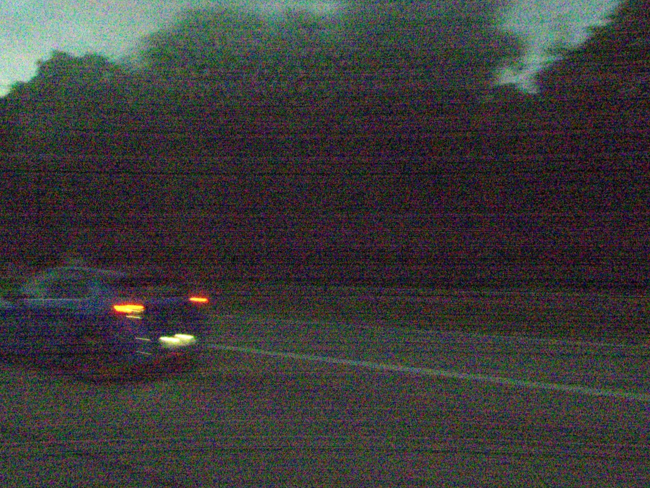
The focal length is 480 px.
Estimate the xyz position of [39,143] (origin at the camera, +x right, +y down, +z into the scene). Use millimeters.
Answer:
(-18202, -6164, 29415)

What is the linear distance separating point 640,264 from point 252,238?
73.3 ft

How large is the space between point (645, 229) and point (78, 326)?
95.4 ft

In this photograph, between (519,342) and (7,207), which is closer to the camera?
(519,342)

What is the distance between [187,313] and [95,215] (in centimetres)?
2789

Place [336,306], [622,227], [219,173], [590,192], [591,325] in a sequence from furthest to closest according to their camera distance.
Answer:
1. [622,227]
2. [590,192]
3. [219,173]
4. [336,306]
5. [591,325]

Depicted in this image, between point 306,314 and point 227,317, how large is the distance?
22.2ft

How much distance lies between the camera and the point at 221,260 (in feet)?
72.3

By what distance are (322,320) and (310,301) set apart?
4.82 feet

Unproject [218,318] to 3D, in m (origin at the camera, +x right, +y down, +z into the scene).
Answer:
(-1.25, 0.84, 5.50)

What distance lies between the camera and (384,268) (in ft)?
76.9

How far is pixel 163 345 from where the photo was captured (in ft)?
16.9

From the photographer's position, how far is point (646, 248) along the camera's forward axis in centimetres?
2367

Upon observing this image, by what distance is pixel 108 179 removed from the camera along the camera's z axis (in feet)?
102

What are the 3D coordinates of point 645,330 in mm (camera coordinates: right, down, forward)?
(5962, 1561, 9204)

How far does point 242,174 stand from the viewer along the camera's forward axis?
2295 centimetres

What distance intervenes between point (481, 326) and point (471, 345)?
193cm

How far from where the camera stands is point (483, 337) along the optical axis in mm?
9550

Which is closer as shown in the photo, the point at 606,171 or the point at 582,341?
the point at 582,341

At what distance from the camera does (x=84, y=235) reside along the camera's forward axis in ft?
94.0

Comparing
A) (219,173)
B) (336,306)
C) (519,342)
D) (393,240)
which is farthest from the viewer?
(219,173)

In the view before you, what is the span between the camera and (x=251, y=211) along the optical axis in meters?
23.7

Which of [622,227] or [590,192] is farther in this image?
[622,227]
